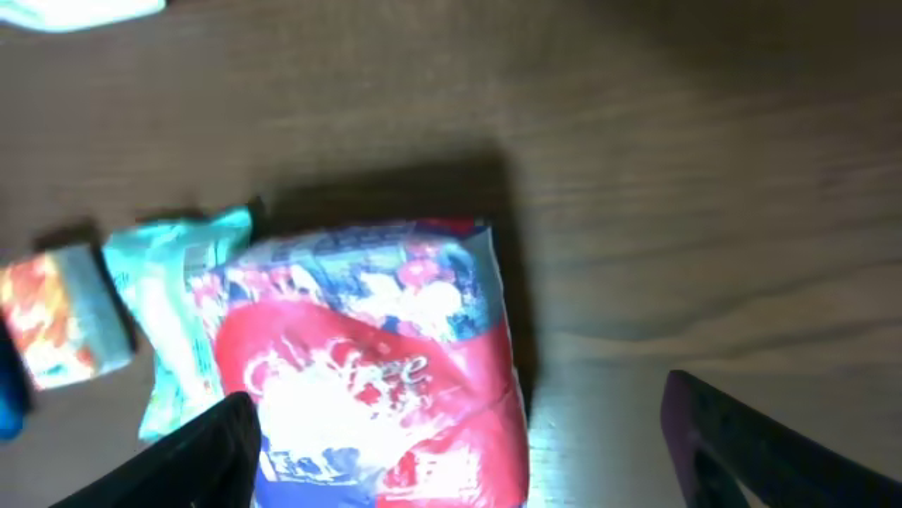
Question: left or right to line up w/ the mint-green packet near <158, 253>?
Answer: left

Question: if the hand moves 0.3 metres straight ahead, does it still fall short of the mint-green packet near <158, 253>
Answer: No.

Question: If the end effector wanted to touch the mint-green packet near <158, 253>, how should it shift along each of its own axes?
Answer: Left: 0.146 metres; down: 0.024 metres; forward: 0.134 metres.

